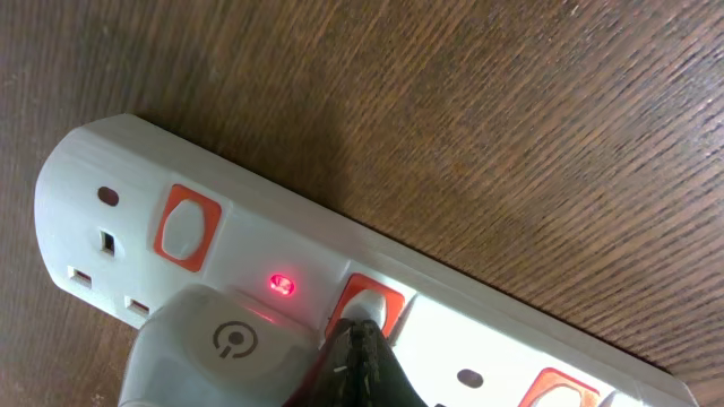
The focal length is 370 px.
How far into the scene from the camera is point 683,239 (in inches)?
3.43

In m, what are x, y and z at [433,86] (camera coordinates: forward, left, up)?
(0.088, -0.018, 0.028)

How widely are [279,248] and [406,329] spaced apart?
0.040 m

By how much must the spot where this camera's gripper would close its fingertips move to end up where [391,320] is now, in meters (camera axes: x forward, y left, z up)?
(0.003, -0.009, 0.004)

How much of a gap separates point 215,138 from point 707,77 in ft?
0.391

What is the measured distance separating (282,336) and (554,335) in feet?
0.238

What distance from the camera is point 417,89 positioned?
0.089 metres

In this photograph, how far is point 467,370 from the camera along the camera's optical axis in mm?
96

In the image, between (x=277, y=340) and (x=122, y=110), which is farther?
(x=122, y=110)

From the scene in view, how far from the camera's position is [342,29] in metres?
0.088

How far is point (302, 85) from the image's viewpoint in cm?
9.7

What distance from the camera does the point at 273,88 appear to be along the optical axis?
100 millimetres

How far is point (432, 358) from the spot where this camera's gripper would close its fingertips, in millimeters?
20

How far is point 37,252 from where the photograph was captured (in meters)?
0.174

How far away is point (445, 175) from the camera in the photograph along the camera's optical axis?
0.097 m

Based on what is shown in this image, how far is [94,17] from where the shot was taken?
10.6 centimetres

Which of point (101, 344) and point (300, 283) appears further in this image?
point (101, 344)

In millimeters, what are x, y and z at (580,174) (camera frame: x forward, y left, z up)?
(87, -53, 7)

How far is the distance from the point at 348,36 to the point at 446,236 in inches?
2.33

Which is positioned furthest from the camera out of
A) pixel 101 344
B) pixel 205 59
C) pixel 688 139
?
pixel 101 344

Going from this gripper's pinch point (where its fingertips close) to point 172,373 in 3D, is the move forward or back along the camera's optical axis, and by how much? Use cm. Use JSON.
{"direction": "back", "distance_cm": 2.0}

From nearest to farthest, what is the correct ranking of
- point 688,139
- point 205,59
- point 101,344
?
1. point 688,139
2. point 205,59
3. point 101,344

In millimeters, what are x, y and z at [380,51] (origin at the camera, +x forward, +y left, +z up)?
(88, -5, 36)

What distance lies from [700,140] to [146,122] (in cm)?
14.2

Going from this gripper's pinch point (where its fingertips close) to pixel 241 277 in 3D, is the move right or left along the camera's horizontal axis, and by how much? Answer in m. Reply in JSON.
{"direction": "left", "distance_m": 0.032}

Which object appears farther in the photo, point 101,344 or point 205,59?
point 101,344

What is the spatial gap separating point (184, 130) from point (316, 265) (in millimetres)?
60
